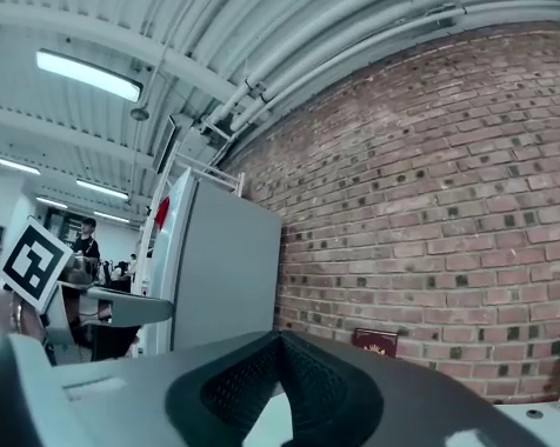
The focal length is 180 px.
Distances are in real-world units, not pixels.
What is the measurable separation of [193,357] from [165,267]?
1.951ft

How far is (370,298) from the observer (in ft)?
1.95

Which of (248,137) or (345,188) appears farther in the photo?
(248,137)

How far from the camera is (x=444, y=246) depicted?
0.46m

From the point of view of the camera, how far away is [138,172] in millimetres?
3001

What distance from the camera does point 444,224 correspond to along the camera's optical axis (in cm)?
48.2

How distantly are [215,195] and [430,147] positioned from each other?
90.3 centimetres

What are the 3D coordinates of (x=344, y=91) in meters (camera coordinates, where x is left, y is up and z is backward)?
(-0.422, 0.898, -1.030)

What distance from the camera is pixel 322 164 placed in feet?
3.22

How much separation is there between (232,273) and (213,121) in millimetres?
1594

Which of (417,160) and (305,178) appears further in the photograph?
(305,178)

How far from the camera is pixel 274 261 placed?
0.90m

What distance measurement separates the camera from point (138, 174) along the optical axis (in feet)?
10.07

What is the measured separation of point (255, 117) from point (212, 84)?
530 mm

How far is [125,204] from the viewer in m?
3.66

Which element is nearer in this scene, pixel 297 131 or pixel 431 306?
pixel 431 306

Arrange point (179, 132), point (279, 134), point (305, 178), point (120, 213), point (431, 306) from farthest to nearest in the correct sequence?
1. point (120, 213)
2. point (179, 132)
3. point (279, 134)
4. point (305, 178)
5. point (431, 306)

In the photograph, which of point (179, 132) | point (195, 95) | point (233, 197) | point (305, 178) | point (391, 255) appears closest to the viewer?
point (391, 255)

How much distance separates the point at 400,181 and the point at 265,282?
2.463ft

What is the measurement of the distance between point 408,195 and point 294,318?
75.2 centimetres

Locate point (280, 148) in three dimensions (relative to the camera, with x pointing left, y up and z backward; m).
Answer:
(-0.004, 0.585, -1.354)

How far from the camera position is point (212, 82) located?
53.74 inches

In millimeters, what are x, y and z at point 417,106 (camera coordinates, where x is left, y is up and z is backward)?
(-636, 570, -644)
